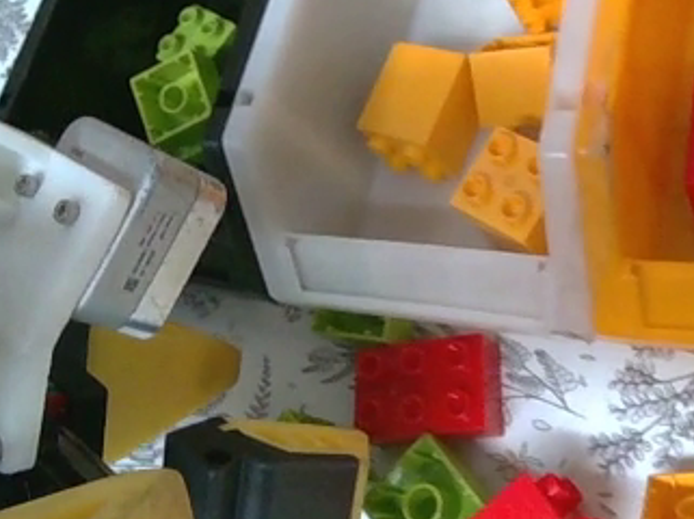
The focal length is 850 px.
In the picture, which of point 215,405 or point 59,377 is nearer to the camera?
point 59,377

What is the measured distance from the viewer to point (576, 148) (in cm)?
22.0

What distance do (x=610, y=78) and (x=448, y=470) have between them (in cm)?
13.2

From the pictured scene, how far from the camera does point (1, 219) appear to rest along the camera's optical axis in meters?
0.201

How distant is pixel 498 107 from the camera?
305 mm

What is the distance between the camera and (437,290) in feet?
0.909

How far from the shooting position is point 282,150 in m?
0.296

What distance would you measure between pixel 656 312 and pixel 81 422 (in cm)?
15.5

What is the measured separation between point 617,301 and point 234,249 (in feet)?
0.460

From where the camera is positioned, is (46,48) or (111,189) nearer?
(111,189)

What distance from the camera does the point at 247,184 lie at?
0.291 meters

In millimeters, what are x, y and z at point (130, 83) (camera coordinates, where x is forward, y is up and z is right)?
(396, 81, -97)

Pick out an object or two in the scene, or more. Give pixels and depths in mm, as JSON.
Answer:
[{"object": "white bin orange bricks", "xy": [468, 120], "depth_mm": 315}]

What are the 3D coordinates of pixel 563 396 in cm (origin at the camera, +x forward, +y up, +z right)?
(28.2, -4.6, 7.3)

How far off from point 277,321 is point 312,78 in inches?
3.97

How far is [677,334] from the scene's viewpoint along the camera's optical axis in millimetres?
235

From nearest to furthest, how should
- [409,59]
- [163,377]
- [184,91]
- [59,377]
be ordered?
[59,377], [163,377], [409,59], [184,91]

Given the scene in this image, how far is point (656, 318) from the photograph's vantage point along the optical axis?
0.778 feet
